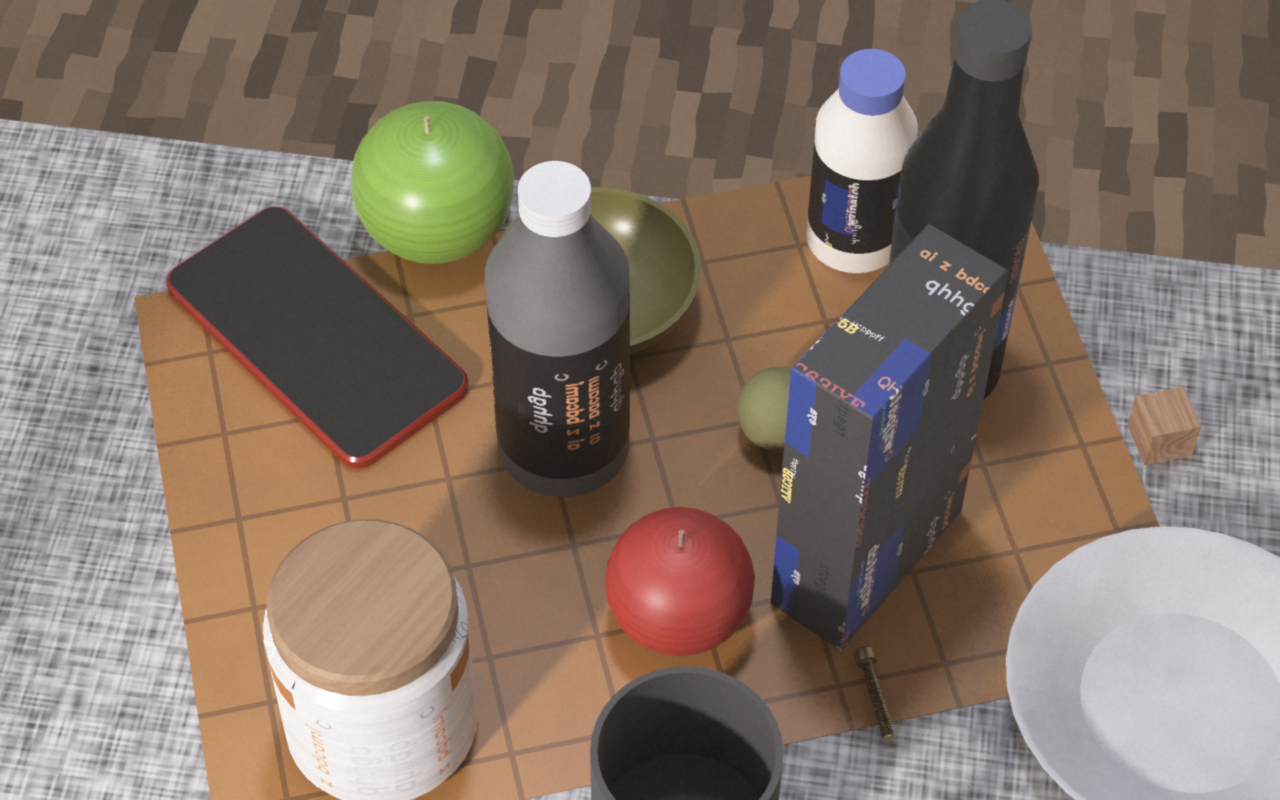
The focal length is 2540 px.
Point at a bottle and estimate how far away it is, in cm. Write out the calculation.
Pixel: (559, 338)
Edge pixels: (488, 329), (629, 329)
Span in pixels = 629 - 488 = 141 px
True span ~ 6.1 cm
Depth = focal length * true span / span in pixels = 2540 * 6.1 / 141 = 109.9 cm
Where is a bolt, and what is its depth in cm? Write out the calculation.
Pixel: (875, 690)
Edge pixels: (862, 647), (892, 739)
Span in pixels = sqrt((892 - 862)**2 + (739 - 647)**2) = 97 px
True span ~ 4.4 cm
Depth = focal length * true span / span in pixels = 2540 * 4.4 / 97 = 115.2 cm
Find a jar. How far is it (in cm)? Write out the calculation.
Pixel: (371, 661)
Edge pixels: (271, 670), (470, 651)
Span in pixels = sqrt((470 - 271)**2 + (670 - 651)**2) = 200 px
True span ~ 8.0 cm
Depth = focal length * true span / span in pixels = 2540 * 8.0 / 200 = 101.6 cm
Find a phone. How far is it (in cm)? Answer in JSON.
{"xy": [317, 336], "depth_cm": 122.2}
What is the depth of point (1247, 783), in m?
1.09
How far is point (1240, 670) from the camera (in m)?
1.12
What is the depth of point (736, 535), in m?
1.11
